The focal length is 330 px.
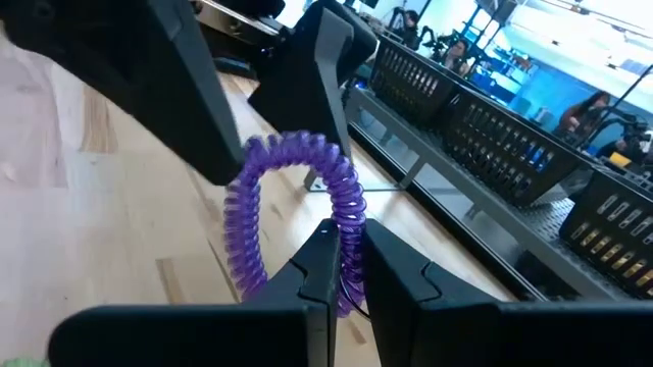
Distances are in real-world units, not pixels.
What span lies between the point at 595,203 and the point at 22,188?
0.40 m

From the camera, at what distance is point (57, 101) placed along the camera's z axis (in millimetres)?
335

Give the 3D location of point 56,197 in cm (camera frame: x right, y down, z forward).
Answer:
(-20.1, 1.1, 24.6)

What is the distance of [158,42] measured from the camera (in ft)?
0.27

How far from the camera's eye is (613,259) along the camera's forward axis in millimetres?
208

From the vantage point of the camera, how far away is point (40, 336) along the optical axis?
0.580 feet

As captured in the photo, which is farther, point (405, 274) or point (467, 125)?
point (467, 125)

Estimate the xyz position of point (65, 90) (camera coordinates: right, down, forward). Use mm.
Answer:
(-282, -100, 357)

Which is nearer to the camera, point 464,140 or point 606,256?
point 606,256

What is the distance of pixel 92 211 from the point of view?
0.25m

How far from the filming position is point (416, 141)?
29.7 centimetres

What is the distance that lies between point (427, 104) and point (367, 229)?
241 millimetres

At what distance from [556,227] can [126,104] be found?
27.6 cm

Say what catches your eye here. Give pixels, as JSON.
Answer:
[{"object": "purple coil ring", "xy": [296, 220]}]

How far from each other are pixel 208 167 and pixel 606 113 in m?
3.44

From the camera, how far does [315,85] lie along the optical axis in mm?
143

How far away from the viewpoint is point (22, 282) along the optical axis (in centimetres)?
19.3

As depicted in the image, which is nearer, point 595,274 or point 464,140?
point 595,274
